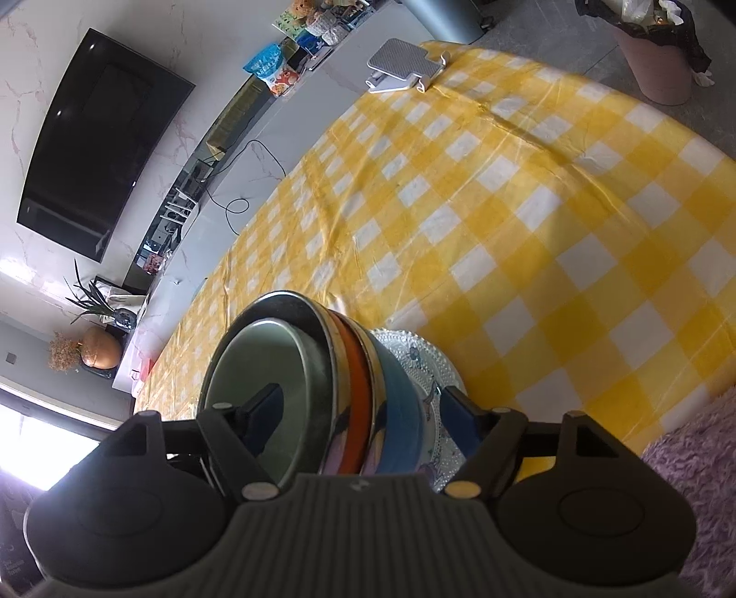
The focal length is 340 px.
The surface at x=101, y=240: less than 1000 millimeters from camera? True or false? False.
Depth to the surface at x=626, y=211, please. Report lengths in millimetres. Depth: 163 millimeters.
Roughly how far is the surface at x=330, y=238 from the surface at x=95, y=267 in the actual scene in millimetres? Close to 2211 millimeters.
